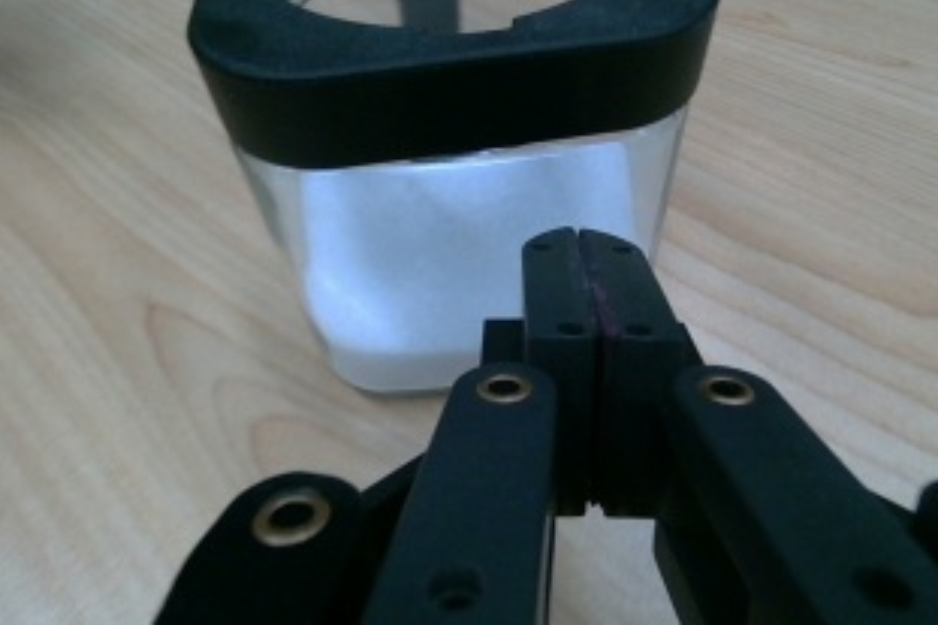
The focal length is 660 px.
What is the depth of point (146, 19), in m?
0.251
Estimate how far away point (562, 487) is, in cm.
8.2
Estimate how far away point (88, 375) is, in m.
0.145
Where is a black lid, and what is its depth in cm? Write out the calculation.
Pixel: (616, 73)
Opposite edges: (191, 34), (707, 34)
Span in the image = 707 - 191 = 516 px
Real span ≈ 6.8 cm
Depth = focal length × real span / span in the image = 660 × 6.8 / 516 = 8.7 cm
